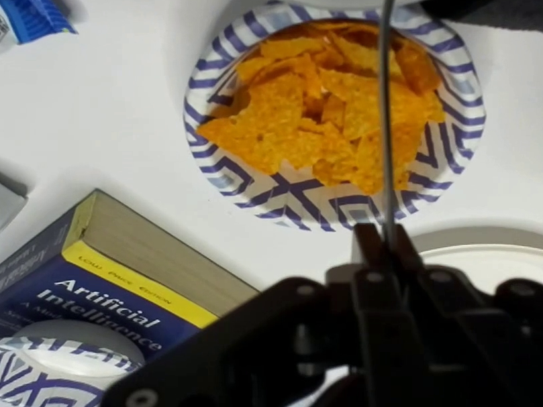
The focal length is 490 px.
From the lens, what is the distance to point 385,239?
0.505 ft

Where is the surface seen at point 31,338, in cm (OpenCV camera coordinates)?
(-16.5, 9.4, 34.6)

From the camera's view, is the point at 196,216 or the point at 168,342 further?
the point at 168,342

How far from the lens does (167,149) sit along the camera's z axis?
31.0cm

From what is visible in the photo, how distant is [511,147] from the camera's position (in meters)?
0.292

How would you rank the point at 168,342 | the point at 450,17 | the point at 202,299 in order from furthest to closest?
the point at 168,342 → the point at 202,299 → the point at 450,17

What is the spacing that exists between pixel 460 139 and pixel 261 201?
0.115 m

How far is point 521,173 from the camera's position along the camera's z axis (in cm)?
30.6

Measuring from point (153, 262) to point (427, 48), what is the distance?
23.0cm

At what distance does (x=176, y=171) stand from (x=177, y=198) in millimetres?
26

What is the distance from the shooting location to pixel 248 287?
414 mm

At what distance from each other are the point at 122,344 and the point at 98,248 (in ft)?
0.329

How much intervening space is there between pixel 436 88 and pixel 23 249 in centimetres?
32.5

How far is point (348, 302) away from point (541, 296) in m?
0.045

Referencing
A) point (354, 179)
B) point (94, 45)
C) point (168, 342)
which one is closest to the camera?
point (94, 45)

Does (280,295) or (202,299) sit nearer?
(280,295)

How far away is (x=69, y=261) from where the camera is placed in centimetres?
32.8

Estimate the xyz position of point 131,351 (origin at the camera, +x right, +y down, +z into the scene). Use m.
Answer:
(-0.108, 0.114, 0.383)

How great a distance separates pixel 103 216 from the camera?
0.333m

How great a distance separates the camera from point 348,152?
0.278 m

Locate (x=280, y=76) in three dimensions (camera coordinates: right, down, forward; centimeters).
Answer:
(0.5, -6.5, 25.1)

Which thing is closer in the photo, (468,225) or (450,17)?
(450,17)

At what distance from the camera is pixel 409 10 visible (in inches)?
7.85
